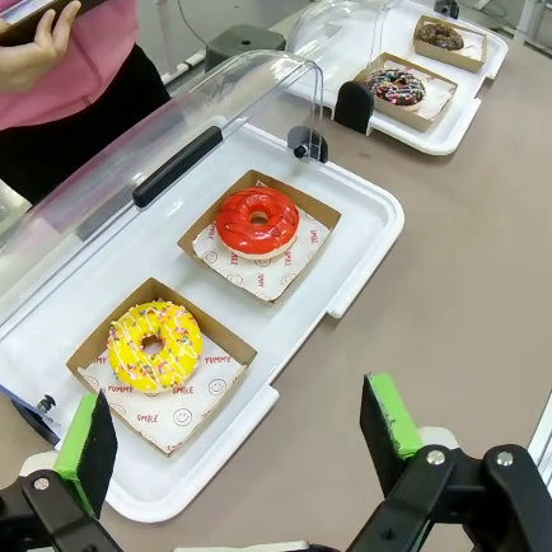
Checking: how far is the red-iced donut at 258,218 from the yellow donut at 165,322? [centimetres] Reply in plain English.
The Euclidean distance from the red-iced donut at 258,218 to the yellow donut at 165,322 measures 16.2 cm.
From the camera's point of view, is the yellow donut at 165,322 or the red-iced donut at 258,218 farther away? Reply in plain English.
Given the red-iced donut at 258,218 and the yellow donut at 165,322, the farther one from the lens is the red-iced donut.
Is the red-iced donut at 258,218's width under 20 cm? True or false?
True.
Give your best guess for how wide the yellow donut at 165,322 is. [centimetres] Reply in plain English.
The yellow donut at 165,322 has a width of 9.2 cm.
